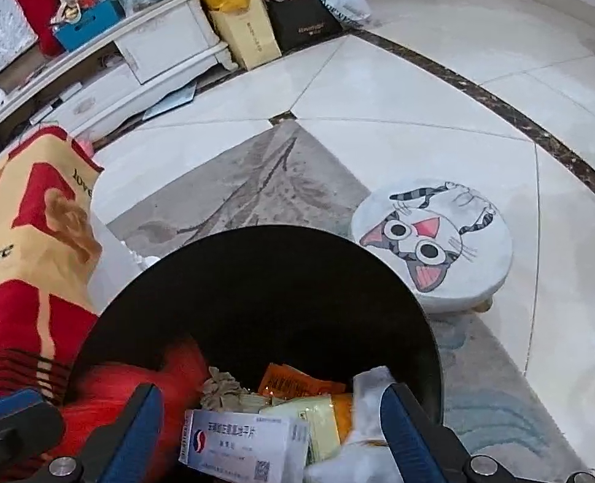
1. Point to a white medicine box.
x=245, y=450
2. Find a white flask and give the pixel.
I don't see any white flask in this image.
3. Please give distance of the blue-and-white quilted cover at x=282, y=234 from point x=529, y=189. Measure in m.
This image doesn't seem to have a blue-and-white quilted cover in it.
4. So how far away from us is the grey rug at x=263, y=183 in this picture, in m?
approximately 1.034 meters
